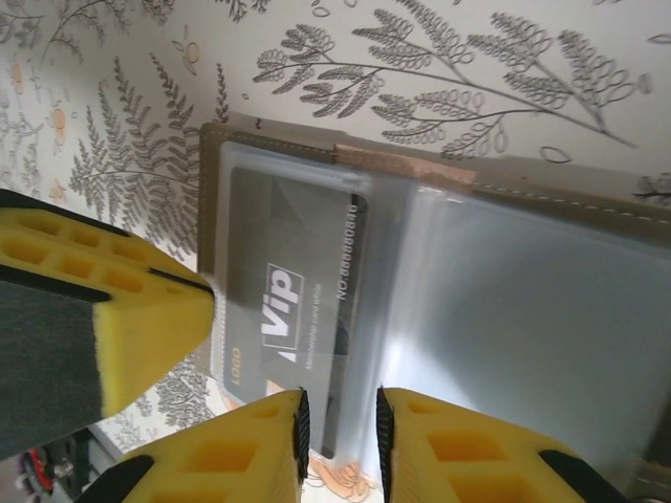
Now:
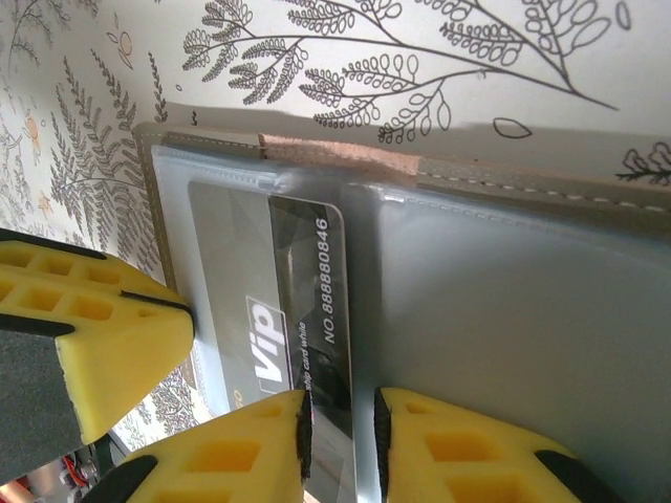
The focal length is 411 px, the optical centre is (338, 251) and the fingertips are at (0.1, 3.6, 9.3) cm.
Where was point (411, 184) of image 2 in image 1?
[467, 191]
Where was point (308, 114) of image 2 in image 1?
[377, 131]
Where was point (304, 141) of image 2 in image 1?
[374, 152]
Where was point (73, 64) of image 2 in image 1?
[126, 64]
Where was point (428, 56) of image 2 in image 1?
[491, 95]
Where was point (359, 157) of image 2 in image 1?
[421, 169]
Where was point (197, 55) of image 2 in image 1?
[271, 70]
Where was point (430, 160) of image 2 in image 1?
[485, 174]
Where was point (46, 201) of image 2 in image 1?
[60, 190]
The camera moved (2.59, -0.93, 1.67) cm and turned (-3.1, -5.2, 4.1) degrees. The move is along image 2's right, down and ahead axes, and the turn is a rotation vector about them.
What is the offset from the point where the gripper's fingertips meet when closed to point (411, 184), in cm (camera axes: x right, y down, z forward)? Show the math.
Same point in image 1: (467, 191)
Lens distortion: small
Without the rotation = (467, 191) rotated by (3.1, 5.2, -4.1) degrees = (505, 155)
Disparity in x = 505 − 411 = 94 px
Pixels from centre = 505 − 338 = 167 px
Depth = (focal length × move right − pixels from centre × move ahead) ÷ disparity = (411 × 2.59 − 167 × 1.67) ÷ 94 = (1064.49 − 278.89) ÷ 94 = 785.6 ÷ 94 = 8.4 cm
Right of the camera = (x − centre x) × depth ÷ focal length = (411 − 338) × 8.4 ÷ 411 = 1.5 cm
Down from the camera = (y − centre y) × depth ÷ focal length = (184 − 251) × 8.4 ÷ 411 = -1.4 cm
From the fingertips = (right, down, depth) − fingertips = (1.5, -1.4, 8.4) − (0.1, 3.6, 9.3) = (1.4, -5.0, -0.9) cm
Between the fingers? no
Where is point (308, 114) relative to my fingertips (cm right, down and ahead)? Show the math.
Same point in image 1: (377, 131)
Lens distortion: small
Without the rotation = (377, 131) rotated by (3.1, 5.2, -4.1) degrees = (406, 101)
Disparity in x = 406 − 308 = 98 px
Pixels from centre = 406 − 338 = 68 px
Depth = (focal length × move right − pixels from centre × move ahead) ÷ disparity = (411 × 2.59 − 68 × 1.67) ÷ 98 = (1064.49 − 113.56) ÷ 98 = 950.93 ÷ 98 = 9.7 cm
Right of the camera = (x − centre x) × depth ÷ focal length = (308 − 338) × 9.7 ÷ 411 = -0.7 cm
Down from the camera = (y − centre y) × depth ÷ focal length = (114 − 251) × 9.7 ÷ 411 = -3.2 cm
From the fingertips = (right, down, depth) − fingertips = (-0.7, -3.2, 9.7) − (0.1, 3.6, 9.3) = (-0.8, -6.8, 0.4) cm
Between the fingers? no
